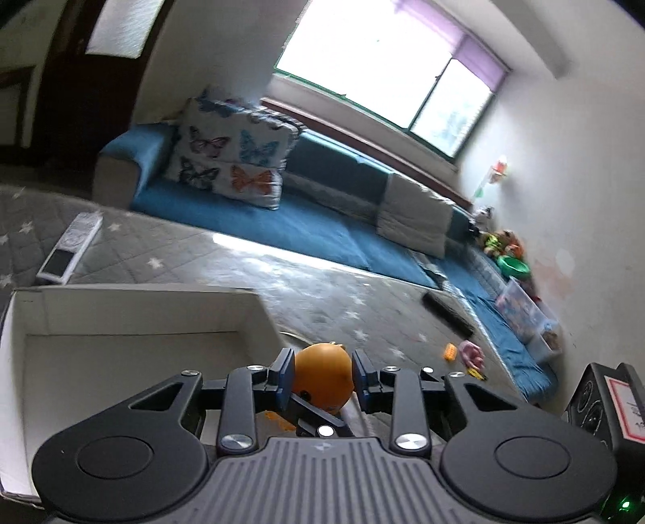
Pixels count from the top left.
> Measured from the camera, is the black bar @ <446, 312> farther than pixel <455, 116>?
nope
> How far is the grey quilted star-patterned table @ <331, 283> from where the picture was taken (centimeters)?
around 56.3 cm
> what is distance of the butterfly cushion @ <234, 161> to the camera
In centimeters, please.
around 137.2 cm
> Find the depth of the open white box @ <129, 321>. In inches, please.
around 10.5 in
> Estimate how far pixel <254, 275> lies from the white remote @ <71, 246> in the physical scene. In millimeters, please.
around 295 mm
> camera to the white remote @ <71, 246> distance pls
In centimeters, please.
around 30.1 cm
